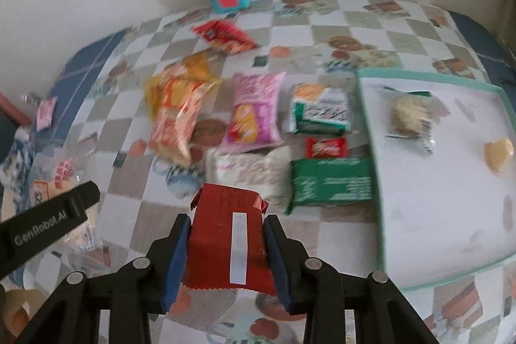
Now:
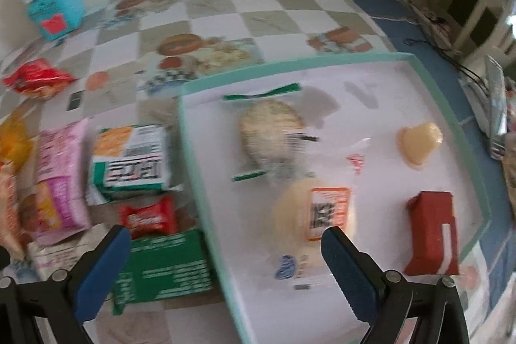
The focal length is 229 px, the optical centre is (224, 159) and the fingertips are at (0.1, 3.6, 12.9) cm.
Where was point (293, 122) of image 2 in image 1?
[425, 114]
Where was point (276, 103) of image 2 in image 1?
[416, 98]
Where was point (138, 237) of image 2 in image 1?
[321, 158]
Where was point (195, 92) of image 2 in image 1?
[367, 77]
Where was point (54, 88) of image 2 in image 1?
[241, 47]
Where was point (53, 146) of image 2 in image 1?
[258, 82]
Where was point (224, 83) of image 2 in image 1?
[384, 77]
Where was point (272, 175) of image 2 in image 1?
[409, 141]
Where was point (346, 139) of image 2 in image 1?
[453, 136]
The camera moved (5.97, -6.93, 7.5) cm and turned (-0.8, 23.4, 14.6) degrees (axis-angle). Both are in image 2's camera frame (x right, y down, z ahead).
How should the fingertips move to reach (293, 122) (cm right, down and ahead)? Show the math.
In image 1: (425, 114)
Lens distortion: too large to triangulate
Estimated depth ≈ 16.4 cm
Right of the camera ≈ 5.2 cm
Down from the camera ≈ -2.7 cm
From the fingertips = (right, down, depth) - fingertips = (5.2, -2.7, 16.4) - (0.1, 3.6, 12.9) = (5.1, -6.3, 3.5) cm
Is that point where the fingertips would close? no
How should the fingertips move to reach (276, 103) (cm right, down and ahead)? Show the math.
In image 1: (416, 98)
Lens distortion: too large to triangulate
Estimated depth ≈ 17.0 cm
Right of the camera ≈ 4.1 cm
Down from the camera ≈ -4.3 cm
From the fingertips = (right, down, depth) - fingertips = (4.1, -4.3, 17.0) - (0.1, 3.6, 12.9) = (4.0, -7.9, 4.1) cm
Is that point where the fingertips would close? no
